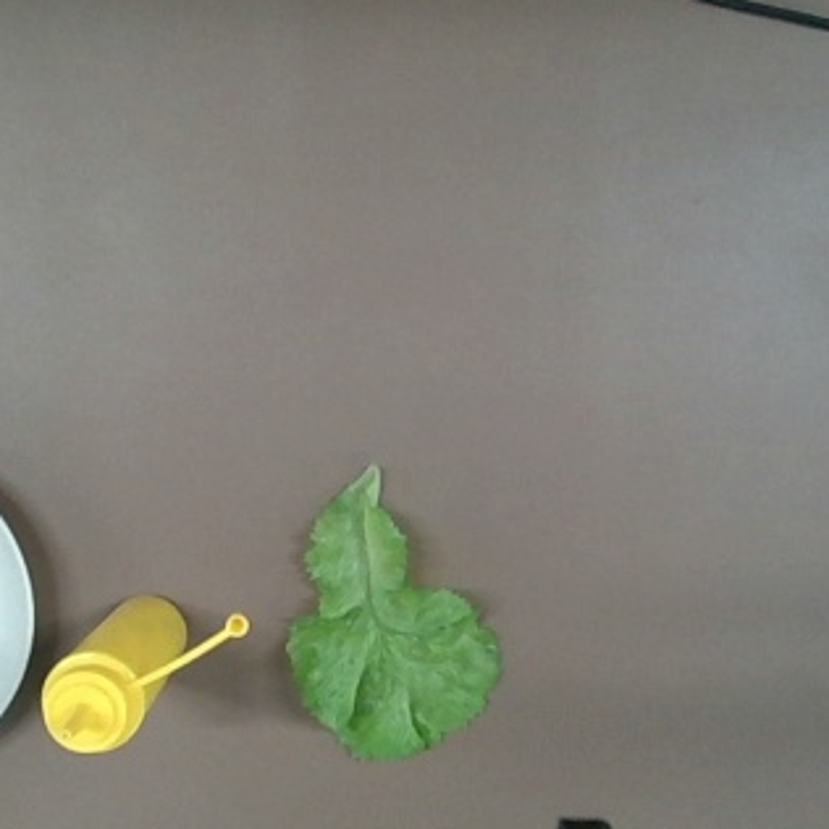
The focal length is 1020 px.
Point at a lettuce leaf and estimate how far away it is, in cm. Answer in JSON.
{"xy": [392, 633], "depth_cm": 59.0}
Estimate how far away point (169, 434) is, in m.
0.59
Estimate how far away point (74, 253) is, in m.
0.58
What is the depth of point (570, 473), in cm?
59.7
